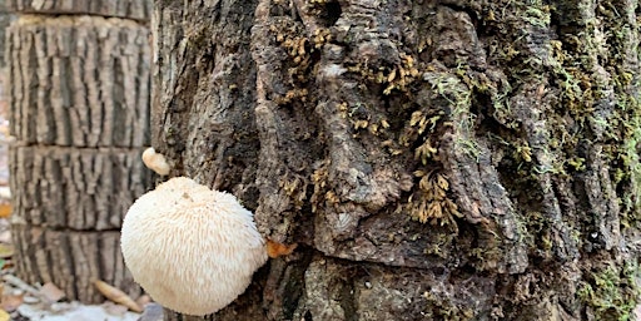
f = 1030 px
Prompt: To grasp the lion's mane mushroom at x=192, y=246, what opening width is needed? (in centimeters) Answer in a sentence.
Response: To fit around the lion's mane mushroom at x=192, y=246, the fingers should spread 11 cm.

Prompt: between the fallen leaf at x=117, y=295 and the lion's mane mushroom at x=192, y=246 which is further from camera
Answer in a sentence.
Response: Of the fallen leaf at x=117, y=295 and the lion's mane mushroom at x=192, y=246, the camera is farther from the fallen leaf.

